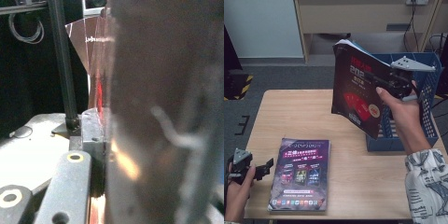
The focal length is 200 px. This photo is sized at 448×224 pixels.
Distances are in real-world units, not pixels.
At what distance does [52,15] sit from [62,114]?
0.839 m

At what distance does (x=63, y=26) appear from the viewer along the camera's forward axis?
143.4 cm

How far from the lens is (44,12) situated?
1.412m

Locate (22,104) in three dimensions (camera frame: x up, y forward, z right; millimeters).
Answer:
(66, 1610, -744)

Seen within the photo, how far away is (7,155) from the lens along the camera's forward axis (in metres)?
1.532

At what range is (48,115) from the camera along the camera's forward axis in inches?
73.38

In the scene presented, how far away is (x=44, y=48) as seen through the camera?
1512mm

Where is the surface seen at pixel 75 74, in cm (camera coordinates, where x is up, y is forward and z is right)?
(30.4, 160.7, -29.9)

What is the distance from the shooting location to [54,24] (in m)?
1.410

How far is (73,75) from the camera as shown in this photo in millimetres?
1620

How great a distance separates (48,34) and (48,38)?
33 millimetres

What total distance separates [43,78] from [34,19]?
0.455 m

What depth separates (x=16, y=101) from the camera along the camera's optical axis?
5.073 ft

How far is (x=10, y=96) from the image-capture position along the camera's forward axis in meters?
1.488

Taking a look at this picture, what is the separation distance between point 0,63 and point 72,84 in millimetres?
563

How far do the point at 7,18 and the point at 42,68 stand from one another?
442mm

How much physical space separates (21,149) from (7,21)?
97.6 cm

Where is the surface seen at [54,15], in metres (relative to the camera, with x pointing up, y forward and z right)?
(0.681, 1.381, -0.404)
